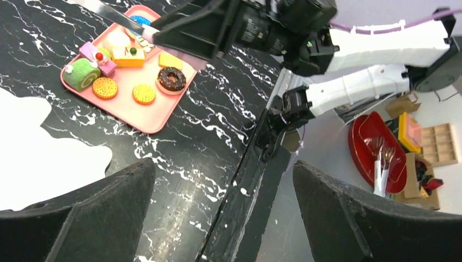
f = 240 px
To keep the green roll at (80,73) in the shot while discarding one half, right or left, which half goes?
[A] right
[B] left
A
Which half of the photo should I crop off to keep the green roll, left or right?
[A] right
[B] left
A
